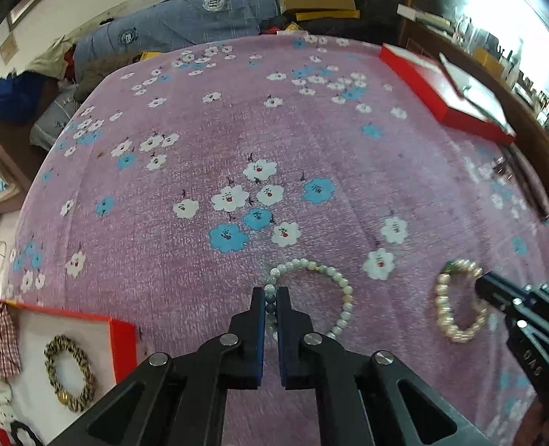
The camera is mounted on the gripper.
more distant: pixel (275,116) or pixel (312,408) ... pixel (275,116)
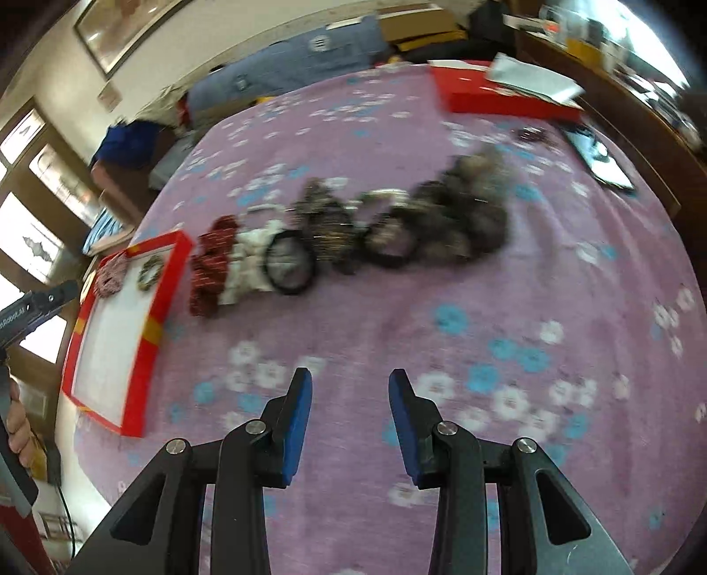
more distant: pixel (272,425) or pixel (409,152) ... pixel (409,152)
